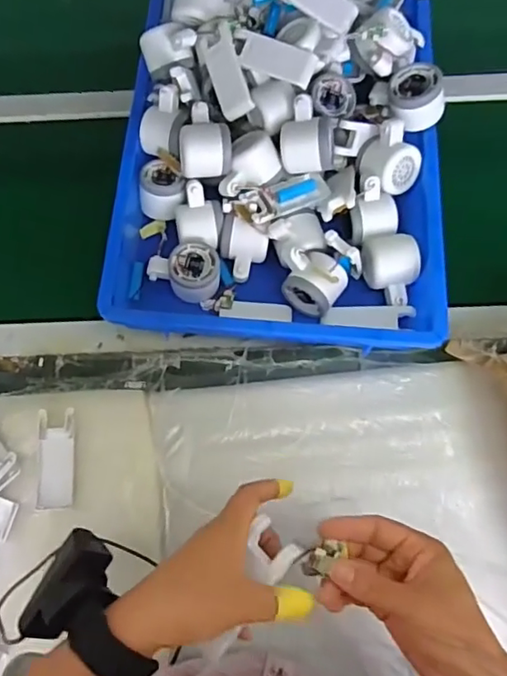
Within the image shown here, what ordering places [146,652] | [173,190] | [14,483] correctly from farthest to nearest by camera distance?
[173,190]
[14,483]
[146,652]

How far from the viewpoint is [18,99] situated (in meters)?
0.760

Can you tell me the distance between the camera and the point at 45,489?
56.1 cm

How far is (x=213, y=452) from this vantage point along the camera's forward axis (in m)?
0.603

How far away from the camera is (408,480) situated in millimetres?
599

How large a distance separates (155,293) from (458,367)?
1.137 feet

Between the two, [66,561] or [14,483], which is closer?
[66,561]

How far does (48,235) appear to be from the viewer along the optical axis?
761 millimetres

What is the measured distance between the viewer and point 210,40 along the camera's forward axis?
635 mm

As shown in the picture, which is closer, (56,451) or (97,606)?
(97,606)

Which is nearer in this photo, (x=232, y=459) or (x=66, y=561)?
(x=66, y=561)

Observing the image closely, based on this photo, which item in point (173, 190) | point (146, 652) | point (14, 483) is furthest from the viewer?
point (173, 190)

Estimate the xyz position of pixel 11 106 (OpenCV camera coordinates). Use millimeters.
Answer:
(-342, -327, 747)

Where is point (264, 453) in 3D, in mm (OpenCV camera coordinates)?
(11, 124, 605)

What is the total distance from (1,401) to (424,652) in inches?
17.88

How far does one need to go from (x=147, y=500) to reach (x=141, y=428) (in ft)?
0.246

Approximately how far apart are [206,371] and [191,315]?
66mm

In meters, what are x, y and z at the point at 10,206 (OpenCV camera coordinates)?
(-0.336, -0.182, 0.733)

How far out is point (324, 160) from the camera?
0.628m

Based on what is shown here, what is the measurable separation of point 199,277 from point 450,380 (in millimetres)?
297

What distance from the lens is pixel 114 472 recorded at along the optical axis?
0.579m

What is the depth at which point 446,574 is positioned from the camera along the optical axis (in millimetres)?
391

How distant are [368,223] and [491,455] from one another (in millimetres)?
280
